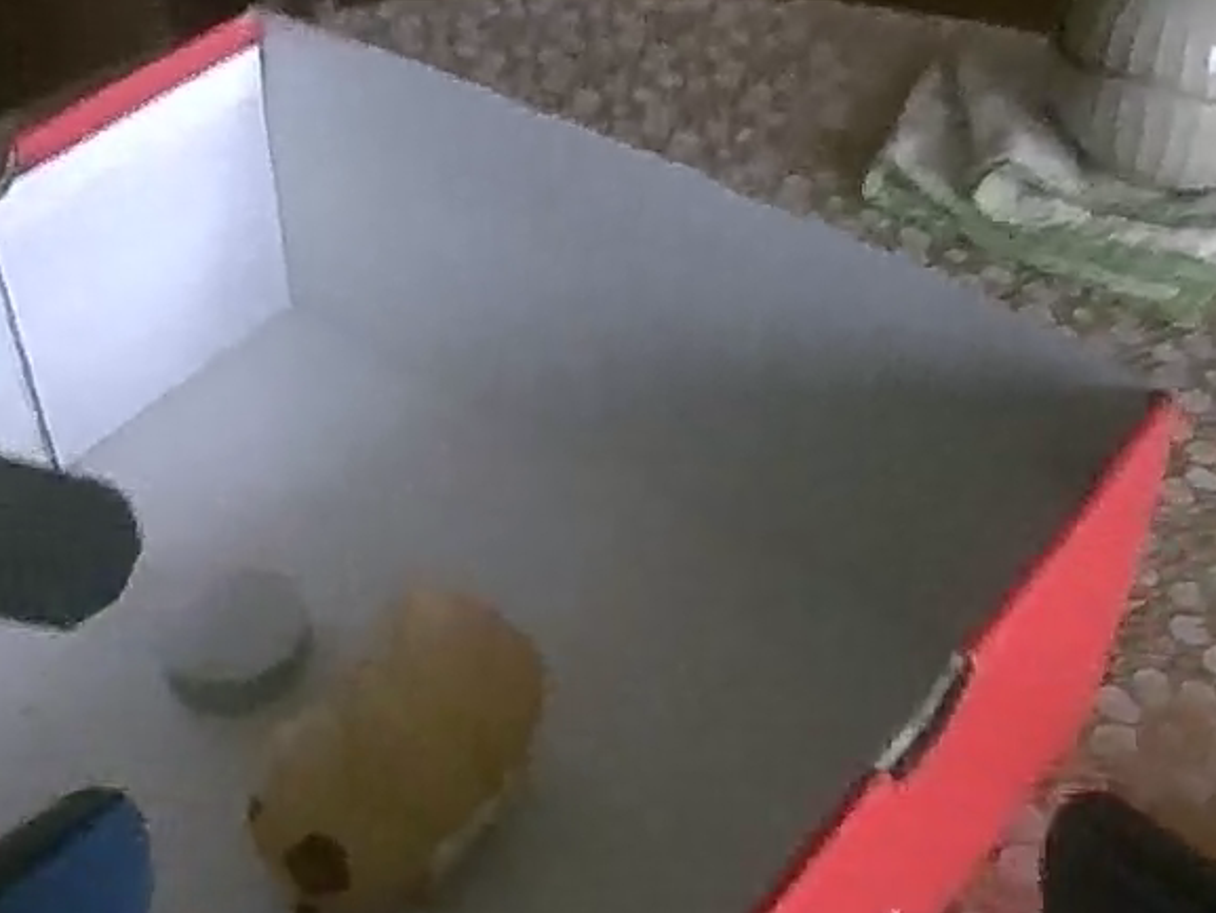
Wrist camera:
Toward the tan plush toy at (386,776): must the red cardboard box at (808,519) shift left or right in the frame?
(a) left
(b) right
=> (a)
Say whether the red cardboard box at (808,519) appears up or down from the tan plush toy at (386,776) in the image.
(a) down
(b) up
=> (b)
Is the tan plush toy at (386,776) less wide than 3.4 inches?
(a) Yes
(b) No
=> (a)
